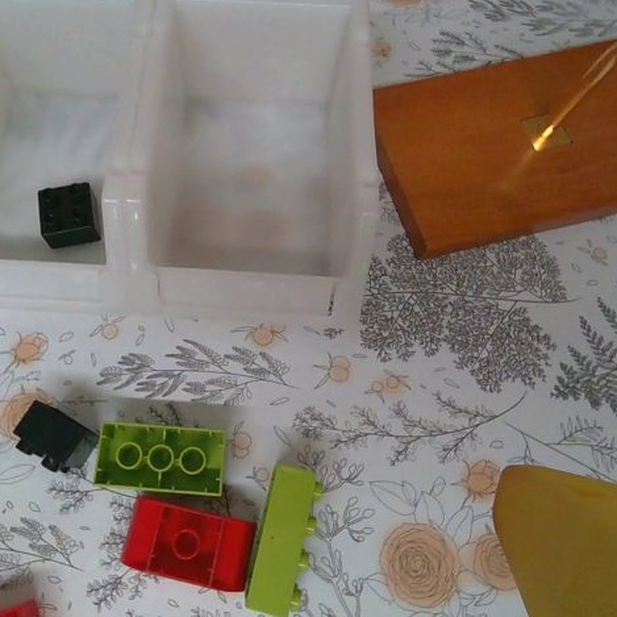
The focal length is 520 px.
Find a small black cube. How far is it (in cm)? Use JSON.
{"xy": [66, 208], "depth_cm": 30.7}
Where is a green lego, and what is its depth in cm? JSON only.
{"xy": [140, 455], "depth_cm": 26.2}
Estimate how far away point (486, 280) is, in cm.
31.1
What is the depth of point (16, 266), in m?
0.267
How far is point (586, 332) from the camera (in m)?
0.299
